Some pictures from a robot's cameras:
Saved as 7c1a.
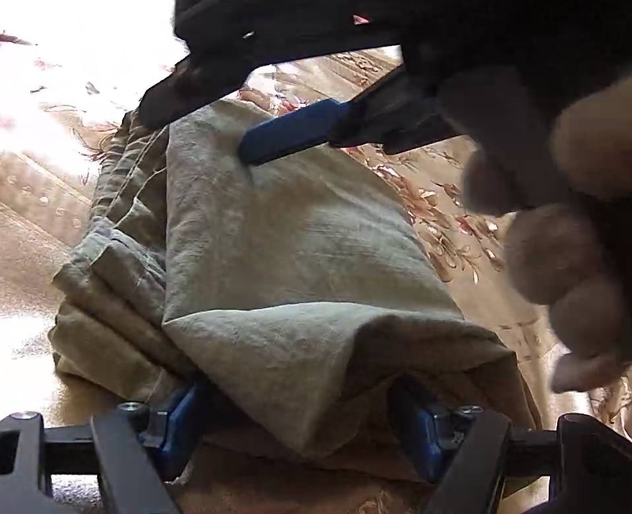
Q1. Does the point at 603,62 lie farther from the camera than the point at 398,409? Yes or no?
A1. no

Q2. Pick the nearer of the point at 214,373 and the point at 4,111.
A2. the point at 214,373

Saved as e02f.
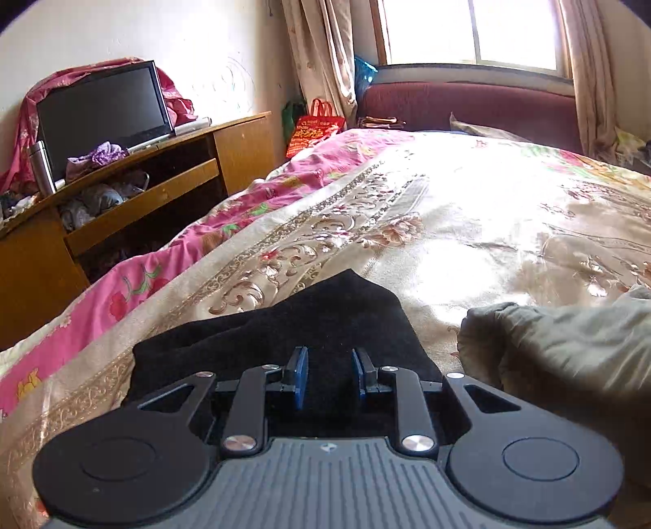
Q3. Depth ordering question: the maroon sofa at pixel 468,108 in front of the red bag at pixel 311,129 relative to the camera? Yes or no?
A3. yes

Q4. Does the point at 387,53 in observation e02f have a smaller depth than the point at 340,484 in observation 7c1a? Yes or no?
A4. no

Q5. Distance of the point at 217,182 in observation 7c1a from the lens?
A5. about 7.9 in

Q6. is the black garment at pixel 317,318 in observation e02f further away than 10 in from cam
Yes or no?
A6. no

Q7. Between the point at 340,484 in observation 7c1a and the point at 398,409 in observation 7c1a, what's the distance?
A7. about 2.6 in

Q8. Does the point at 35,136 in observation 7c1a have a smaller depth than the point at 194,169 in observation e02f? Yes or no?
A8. yes

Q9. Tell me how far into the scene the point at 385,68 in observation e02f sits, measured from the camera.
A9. about 70.5 in

